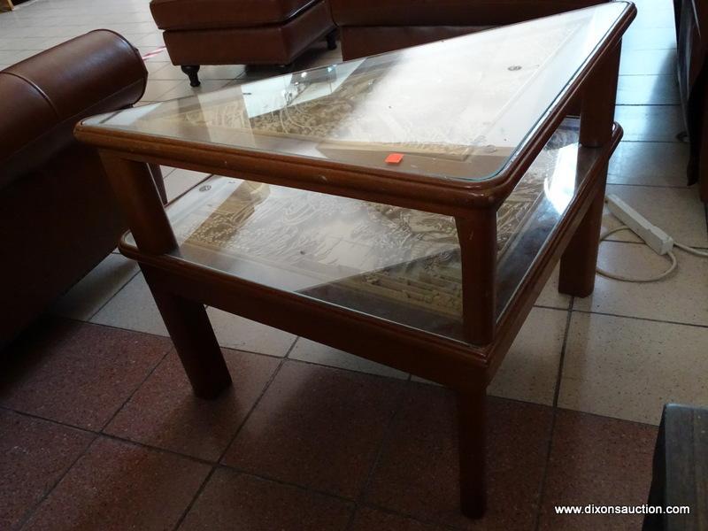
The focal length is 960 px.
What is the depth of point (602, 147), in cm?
152.9
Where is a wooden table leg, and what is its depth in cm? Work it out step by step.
Position in the image: (592, 219)
Edge pixels: (576, 296), (619, 46)
Size in pixels = sqrt((619 - 576)**2 + (296 - 46)**2) = 254 px
Actual size ~ 43.0 cm
Distance from the camera = focal length * actual size / size in pixels = 960 * 43.0 / 254 = 162.5 cm
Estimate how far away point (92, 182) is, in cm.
187.3
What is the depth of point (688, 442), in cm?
99.0
